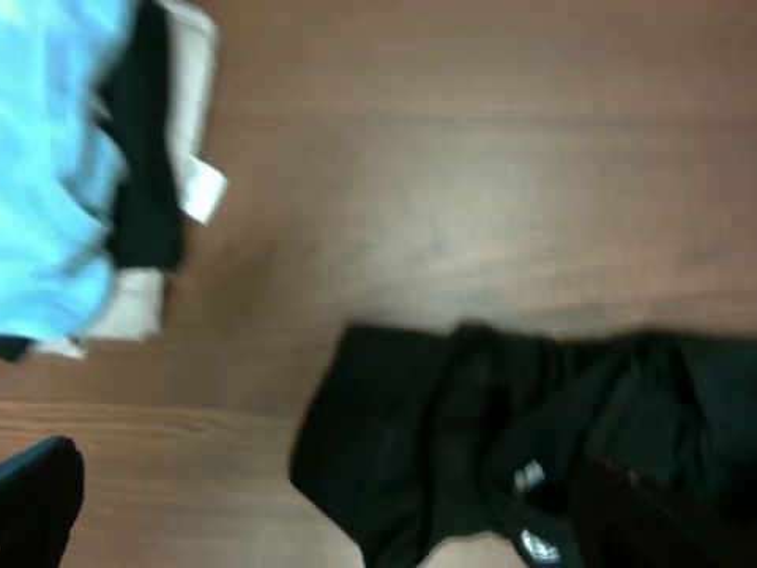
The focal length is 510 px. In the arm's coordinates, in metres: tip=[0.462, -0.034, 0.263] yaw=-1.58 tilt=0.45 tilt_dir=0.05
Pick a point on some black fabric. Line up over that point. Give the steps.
Black fabric: at (442, 411)
Where the gripper would land: (338, 329)
Gap right in the image ≈ 0.068 m
Gap up in the image ≈ -0.049 m
Image right, in the arm's axes = (cos(yaw), sin(yaw)) = (cos(-1.58), sin(-1.58)) = (-0.009, -1.000)
Image up, in the arm's axes = (-sin(yaw), cos(yaw)) = (1.000, -0.009)
Move = gap right × image right + gap up × image up = 0.068 × (-0.009, -1.000) + (-0.049) × (1.000, -0.009) = (-0.050, -0.068) m
Goal = tip + move = (0.462, -0.034) + (-0.050, -0.068) = (0.412, -0.102) m
Length of the move = √((-0.050)² + (-0.068)²) = 0.084 m
Lined up to begin with (within 0.02 m)? 0.084 ≥ 0.02, so no
